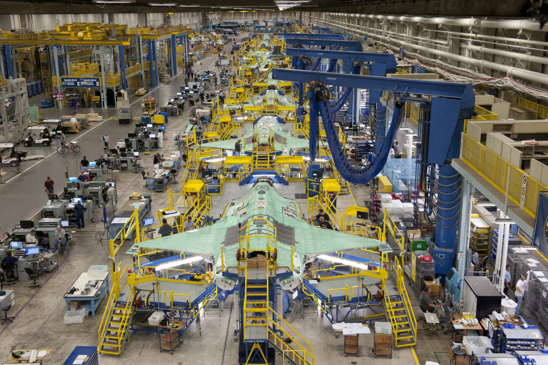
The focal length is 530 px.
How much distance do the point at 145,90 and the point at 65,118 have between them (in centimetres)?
2099

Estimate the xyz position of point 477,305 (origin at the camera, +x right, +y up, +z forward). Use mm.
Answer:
(6789, -4104, 17594)

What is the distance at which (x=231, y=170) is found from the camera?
32938 mm

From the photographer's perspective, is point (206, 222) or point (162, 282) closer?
point (162, 282)

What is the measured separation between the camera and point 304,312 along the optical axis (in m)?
19.8

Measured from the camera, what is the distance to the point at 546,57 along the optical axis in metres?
20.2

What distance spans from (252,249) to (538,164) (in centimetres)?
863

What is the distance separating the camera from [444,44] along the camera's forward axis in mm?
30578

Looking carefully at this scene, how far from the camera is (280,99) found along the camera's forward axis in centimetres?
4778

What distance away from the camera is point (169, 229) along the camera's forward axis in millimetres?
23125

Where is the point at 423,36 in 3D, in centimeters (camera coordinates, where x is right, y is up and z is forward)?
(1037, 1009, 3659)

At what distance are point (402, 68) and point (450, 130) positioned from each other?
14.8 metres

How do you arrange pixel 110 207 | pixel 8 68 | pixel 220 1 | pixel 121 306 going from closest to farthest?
1. pixel 121 306
2. pixel 110 207
3. pixel 220 1
4. pixel 8 68

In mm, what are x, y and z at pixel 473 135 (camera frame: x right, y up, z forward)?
(6593, 1553, 17406)

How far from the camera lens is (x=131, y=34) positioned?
69125mm

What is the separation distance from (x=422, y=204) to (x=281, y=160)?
785 cm

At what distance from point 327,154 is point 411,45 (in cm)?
1045

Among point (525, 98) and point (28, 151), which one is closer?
point (525, 98)

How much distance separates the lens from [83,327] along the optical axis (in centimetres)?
1900

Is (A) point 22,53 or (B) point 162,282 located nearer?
(B) point 162,282

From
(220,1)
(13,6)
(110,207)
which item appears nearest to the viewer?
(13,6)

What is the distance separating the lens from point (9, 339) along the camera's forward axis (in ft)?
60.1

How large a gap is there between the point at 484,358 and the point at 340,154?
1318cm
